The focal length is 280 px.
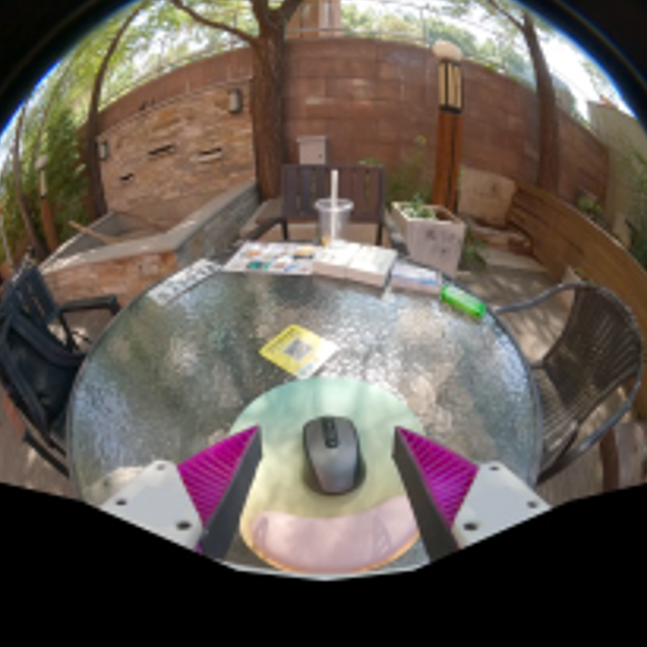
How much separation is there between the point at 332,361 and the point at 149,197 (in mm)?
4035

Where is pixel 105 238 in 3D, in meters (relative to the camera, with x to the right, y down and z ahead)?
(-2.919, -1.166, 2.671)

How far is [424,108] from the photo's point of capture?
92.76 inches

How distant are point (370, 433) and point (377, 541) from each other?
129 mm

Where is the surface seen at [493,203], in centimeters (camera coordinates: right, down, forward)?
(221.9, -158.6, 284.4)

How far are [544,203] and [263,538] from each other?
358.4 cm

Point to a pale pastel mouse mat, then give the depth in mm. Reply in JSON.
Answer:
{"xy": [326, 516], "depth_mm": 219}

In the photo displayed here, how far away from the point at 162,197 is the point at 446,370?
13.126 ft

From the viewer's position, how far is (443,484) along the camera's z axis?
85mm

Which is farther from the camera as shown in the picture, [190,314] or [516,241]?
[516,241]

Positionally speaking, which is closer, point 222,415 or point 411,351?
point 222,415

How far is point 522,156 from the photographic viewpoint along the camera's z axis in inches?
95.19

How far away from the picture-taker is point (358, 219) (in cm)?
122.5

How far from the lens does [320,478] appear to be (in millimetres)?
224

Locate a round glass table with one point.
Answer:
[194,358]

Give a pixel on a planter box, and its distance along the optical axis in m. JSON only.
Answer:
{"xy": [430, 231], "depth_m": 1.620}

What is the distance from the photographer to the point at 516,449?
25.4cm

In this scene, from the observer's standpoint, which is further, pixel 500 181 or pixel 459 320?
pixel 500 181

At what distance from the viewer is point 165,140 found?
2.494 m

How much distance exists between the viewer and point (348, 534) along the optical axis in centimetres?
18.8

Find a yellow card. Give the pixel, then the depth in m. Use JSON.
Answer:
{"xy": [298, 351], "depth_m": 0.399}

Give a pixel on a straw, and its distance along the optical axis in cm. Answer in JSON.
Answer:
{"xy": [336, 187], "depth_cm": 59.3}

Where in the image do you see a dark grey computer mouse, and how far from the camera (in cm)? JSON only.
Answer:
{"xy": [329, 452], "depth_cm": 24.3}
